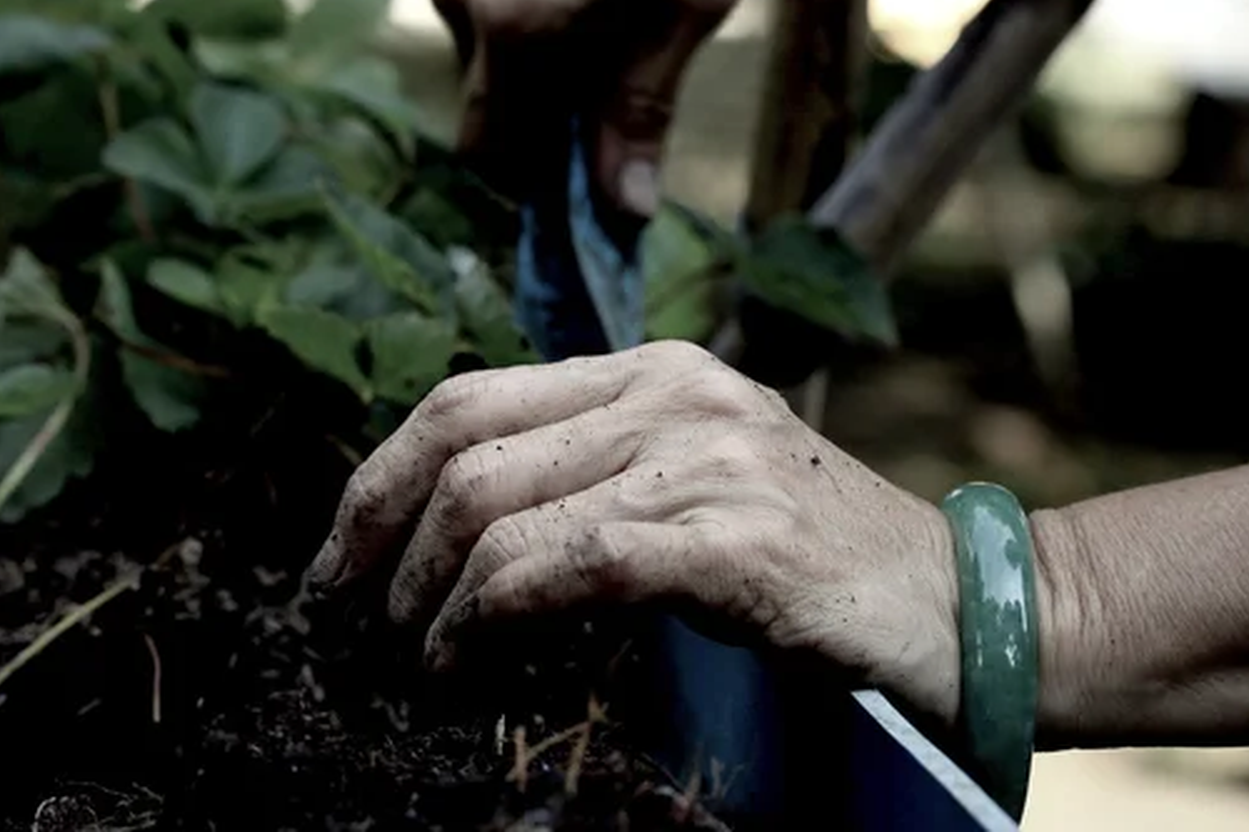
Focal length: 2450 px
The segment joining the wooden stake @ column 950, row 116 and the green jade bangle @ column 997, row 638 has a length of 23.8 cm.
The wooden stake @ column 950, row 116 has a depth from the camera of 71.2 cm.
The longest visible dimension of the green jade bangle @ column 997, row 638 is 7.0 cm.
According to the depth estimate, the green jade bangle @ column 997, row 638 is 51.3 cm from the camera.
